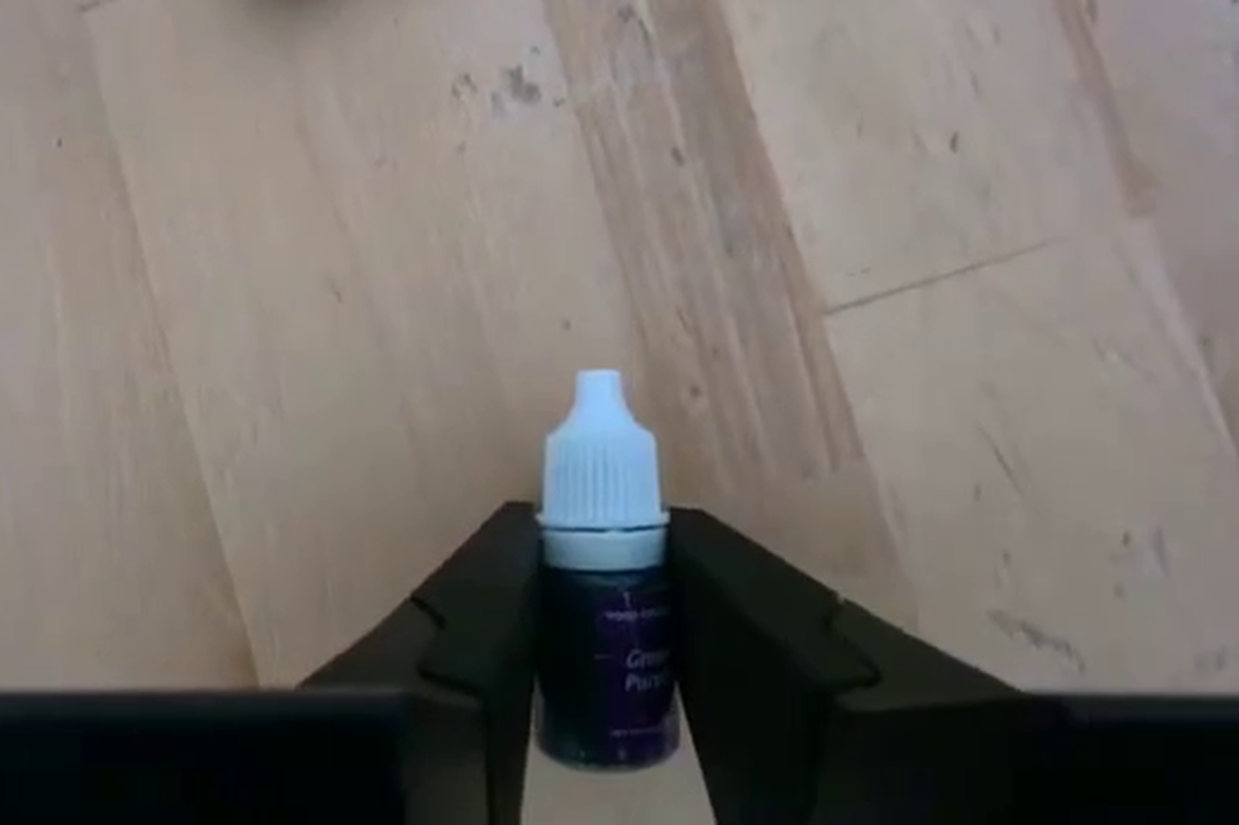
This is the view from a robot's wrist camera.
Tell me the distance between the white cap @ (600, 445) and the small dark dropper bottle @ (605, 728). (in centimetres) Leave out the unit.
3.3
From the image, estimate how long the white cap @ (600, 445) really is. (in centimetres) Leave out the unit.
2.0
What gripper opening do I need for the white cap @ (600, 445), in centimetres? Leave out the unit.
1.4
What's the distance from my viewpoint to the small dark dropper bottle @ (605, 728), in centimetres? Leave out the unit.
8.7
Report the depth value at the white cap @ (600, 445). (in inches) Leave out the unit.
3.7
